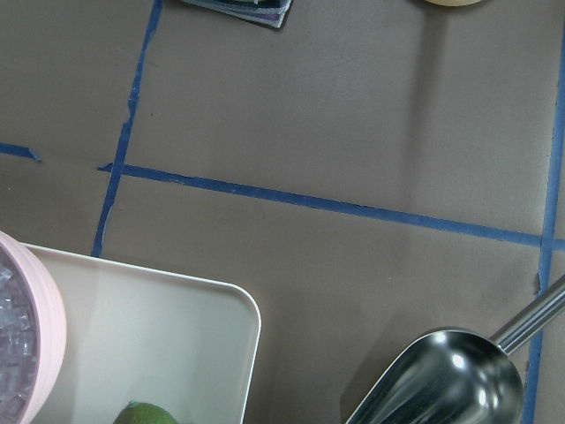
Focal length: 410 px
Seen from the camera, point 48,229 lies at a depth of 15.2 in.
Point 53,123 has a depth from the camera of 15.7 in.
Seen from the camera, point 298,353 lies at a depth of 14.3 in.
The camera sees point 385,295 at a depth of 14.5 in.
